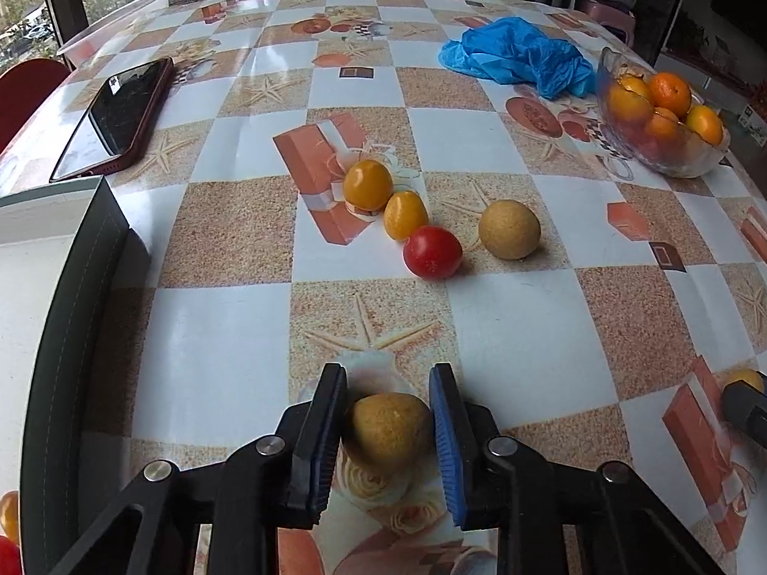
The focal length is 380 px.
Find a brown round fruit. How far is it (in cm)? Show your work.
Pixel: (507, 226)
Endpoints: (509, 199), (509, 259)
Apparent span = 259 − 199 = 60 px
True span ≈ 2.5 cm
Depth = focal length × true span ÷ apparent span = 380 × 2.5 ÷ 60 = 15.8 cm
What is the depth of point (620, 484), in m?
0.06
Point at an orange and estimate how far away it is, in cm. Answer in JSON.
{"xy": [670, 93], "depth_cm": 20.6}
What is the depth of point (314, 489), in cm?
7.2
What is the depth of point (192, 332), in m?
0.14
